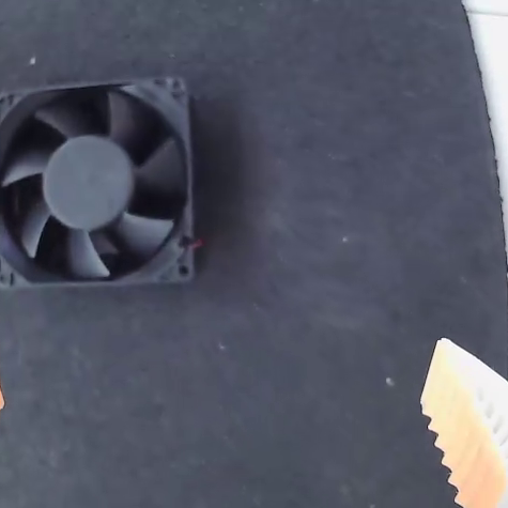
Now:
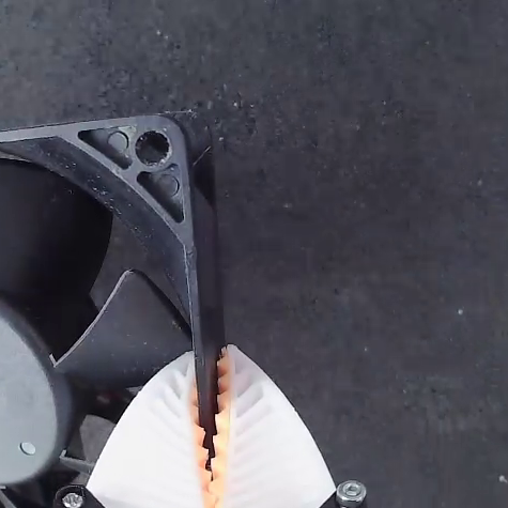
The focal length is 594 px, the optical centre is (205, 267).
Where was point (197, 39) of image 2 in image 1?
[192, 56]
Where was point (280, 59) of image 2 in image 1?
[239, 73]
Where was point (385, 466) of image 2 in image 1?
[292, 350]
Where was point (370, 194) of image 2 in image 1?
[285, 156]
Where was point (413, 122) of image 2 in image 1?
[315, 116]
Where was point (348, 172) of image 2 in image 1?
[272, 142]
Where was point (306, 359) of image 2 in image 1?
[239, 260]
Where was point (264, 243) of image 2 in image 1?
[218, 180]
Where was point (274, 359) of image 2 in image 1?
[218, 258]
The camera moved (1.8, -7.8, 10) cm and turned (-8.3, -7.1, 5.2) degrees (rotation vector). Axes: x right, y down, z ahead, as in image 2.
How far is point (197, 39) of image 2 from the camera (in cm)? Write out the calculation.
Match in image 1: (192, 56)
Lens distortion: too large to triangulate
Estimated depth ≈ 16.1 cm
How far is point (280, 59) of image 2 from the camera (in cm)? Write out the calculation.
Match in image 1: (239, 73)
Lens distortion: too large to triangulate
Estimated depth ≈ 16.1 cm
